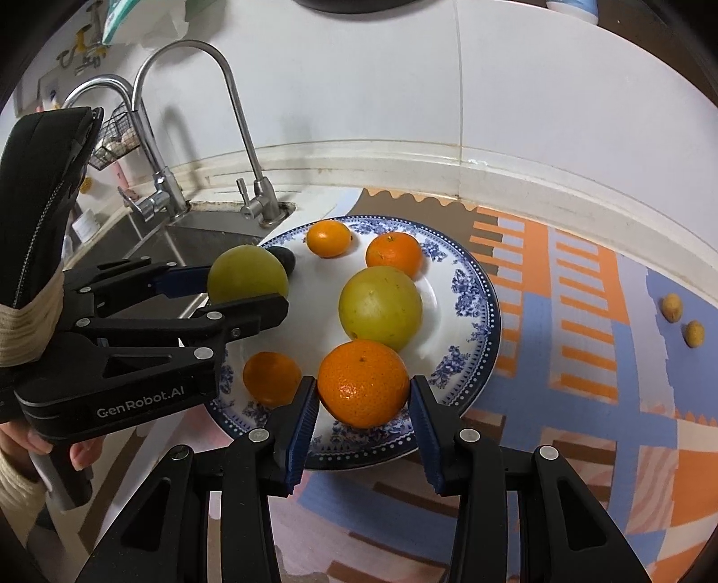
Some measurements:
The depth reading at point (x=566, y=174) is 20.9 cm.
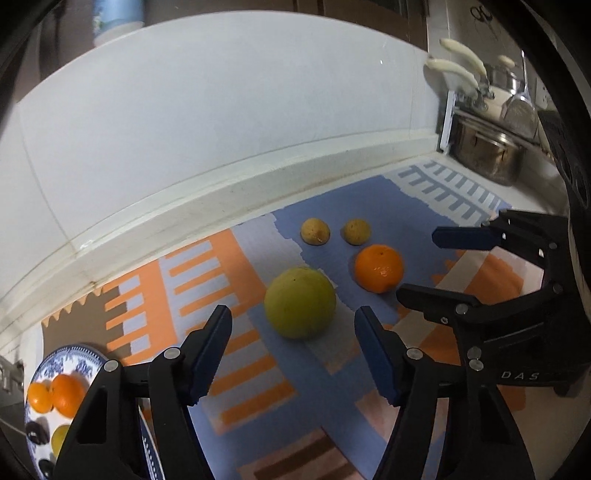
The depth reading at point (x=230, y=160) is 23.8 cm.
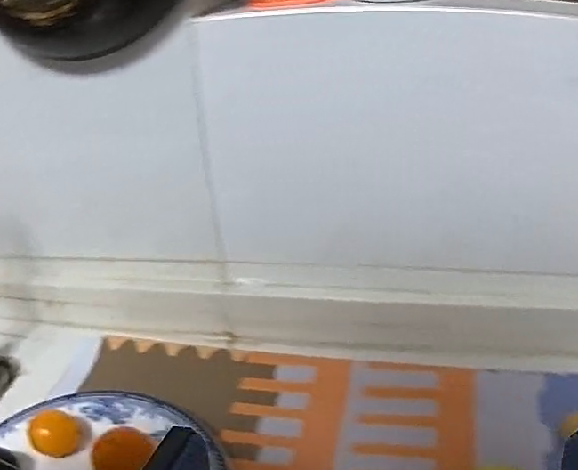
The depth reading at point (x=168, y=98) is 36.8 cm.
